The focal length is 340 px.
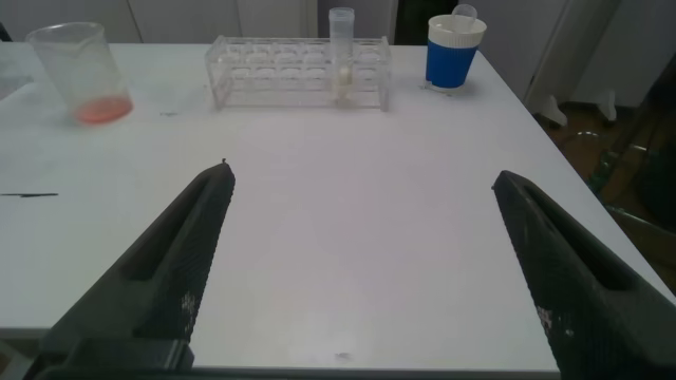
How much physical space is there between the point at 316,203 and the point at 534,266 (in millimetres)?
261

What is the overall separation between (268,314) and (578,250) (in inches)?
8.72

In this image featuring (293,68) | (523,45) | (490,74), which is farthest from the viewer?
(523,45)

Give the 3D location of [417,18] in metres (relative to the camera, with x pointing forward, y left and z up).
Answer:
(2.561, -0.619, 1.316)

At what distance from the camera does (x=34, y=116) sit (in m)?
0.461

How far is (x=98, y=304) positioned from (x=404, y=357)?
0.213 m

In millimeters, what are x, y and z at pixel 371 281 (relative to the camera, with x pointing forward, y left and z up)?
(280, -29, -71)

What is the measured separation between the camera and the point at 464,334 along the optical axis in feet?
0.814

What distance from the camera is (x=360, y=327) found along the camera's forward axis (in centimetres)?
25.2

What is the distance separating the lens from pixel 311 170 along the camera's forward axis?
37.9 cm

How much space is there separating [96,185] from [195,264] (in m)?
0.346

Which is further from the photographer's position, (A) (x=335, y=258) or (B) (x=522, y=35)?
(B) (x=522, y=35)

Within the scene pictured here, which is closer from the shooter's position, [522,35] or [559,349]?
[559,349]

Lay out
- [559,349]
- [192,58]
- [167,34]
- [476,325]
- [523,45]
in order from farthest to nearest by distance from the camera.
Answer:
[523,45] → [167,34] → [192,58] → [476,325] → [559,349]

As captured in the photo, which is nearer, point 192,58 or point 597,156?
point 192,58

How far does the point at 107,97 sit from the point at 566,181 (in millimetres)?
559

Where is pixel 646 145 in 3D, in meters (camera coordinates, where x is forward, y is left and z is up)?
(1.391, -1.278, 0.199)

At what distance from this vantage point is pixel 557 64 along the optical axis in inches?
59.34

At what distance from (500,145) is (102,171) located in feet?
1.514

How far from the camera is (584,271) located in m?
0.076

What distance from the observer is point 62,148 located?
409mm

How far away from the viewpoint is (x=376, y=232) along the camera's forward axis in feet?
1.039

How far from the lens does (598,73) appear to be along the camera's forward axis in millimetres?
1688
